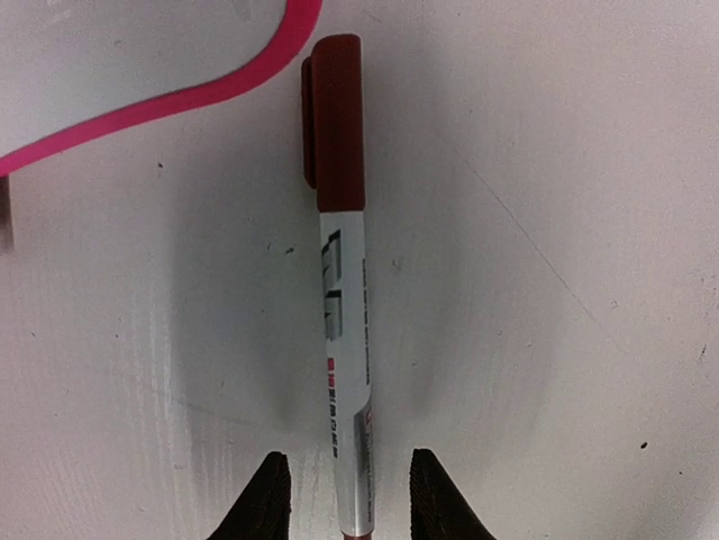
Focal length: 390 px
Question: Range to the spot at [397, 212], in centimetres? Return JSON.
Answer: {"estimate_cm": 9.6}

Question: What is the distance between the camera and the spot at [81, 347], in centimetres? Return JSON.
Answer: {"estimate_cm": 9.8}

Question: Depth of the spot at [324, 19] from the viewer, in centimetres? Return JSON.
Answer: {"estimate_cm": 8.8}

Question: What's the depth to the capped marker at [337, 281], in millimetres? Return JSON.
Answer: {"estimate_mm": 89}

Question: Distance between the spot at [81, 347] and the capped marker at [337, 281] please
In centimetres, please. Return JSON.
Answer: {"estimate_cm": 8.3}

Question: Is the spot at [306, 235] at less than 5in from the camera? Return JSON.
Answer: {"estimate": true}

